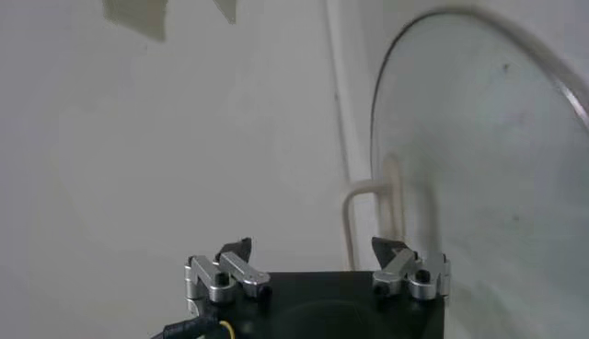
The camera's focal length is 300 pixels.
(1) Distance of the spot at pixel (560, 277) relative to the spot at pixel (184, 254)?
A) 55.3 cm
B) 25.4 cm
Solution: A
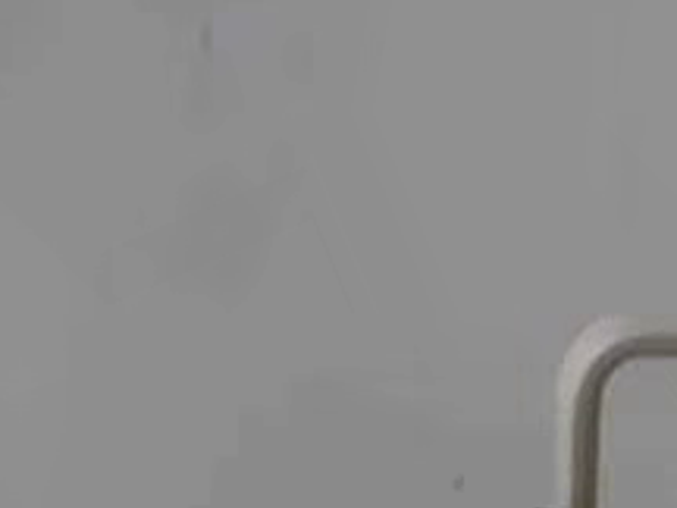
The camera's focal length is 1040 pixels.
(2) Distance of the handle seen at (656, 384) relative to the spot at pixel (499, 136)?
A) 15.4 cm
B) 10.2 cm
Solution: A
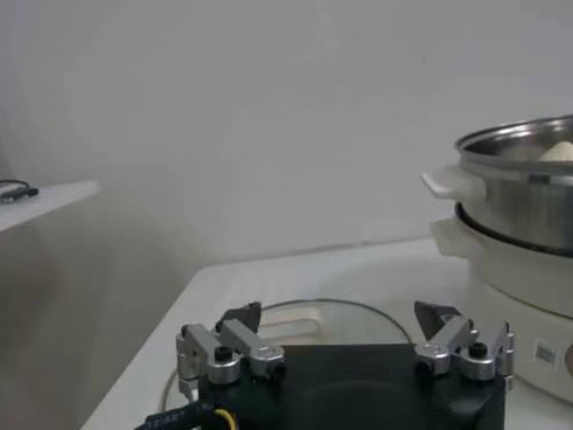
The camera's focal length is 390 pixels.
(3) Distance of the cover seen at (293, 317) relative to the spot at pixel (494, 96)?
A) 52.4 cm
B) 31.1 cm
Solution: A
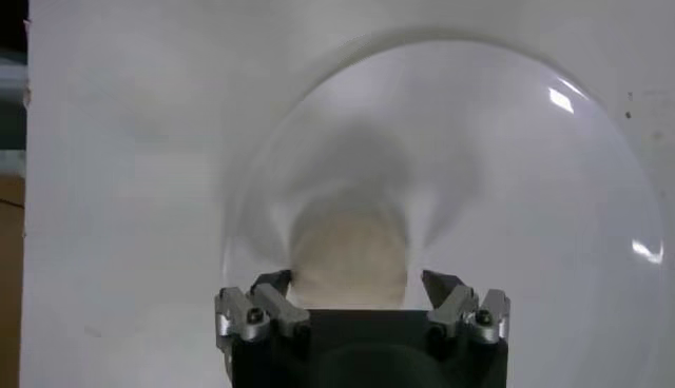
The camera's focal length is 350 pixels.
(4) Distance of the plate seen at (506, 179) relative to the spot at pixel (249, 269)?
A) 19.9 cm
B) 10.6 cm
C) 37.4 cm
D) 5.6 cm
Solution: A
